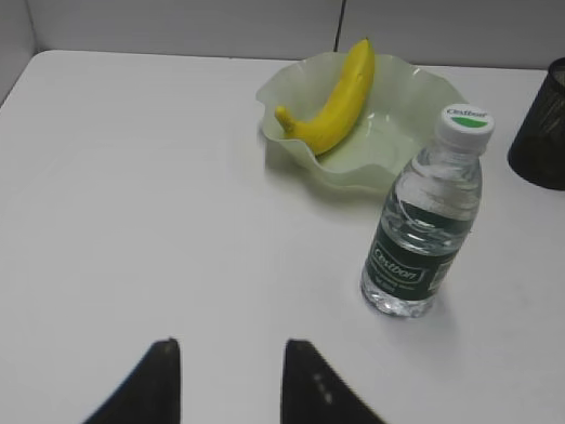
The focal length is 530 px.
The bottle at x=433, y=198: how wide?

Around 56 mm

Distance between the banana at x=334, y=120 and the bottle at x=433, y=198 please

Around 224 mm

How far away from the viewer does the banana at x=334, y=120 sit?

Around 545 mm

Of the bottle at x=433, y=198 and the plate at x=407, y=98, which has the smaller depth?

The bottle

